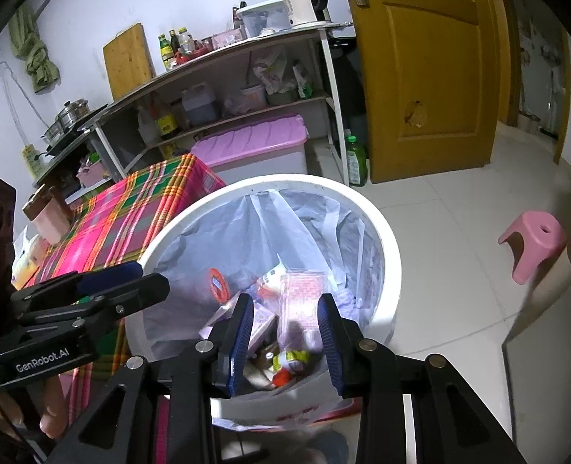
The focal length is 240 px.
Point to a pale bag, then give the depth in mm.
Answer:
(391, 253), 159 mm

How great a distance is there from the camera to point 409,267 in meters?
0.721

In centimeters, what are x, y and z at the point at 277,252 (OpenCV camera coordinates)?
(-1.0, 2.6, 30.2)

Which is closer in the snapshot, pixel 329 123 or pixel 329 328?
pixel 329 328

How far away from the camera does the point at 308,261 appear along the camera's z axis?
300 mm

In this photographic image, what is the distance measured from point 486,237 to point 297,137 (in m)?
0.863

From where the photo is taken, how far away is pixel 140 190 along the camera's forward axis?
0.383 meters

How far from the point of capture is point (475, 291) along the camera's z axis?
1.907ft

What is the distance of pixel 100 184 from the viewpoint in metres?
0.918

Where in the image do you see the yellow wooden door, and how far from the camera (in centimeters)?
[431, 81], 69.3 centimeters

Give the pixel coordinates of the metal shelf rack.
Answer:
(224, 58)

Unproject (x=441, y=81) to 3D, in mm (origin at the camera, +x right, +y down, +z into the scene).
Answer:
(668, -653, 689)

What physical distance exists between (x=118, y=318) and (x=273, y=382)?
18.2 centimetres

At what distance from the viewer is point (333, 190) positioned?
23.0 centimetres

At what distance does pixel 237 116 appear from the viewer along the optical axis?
102.5 centimetres

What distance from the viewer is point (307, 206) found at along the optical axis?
266 mm

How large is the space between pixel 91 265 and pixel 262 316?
0.879 ft

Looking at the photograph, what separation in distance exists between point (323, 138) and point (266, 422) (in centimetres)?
140.4

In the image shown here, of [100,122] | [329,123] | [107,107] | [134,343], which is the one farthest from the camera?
[329,123]

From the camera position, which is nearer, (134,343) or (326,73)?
(134,343)
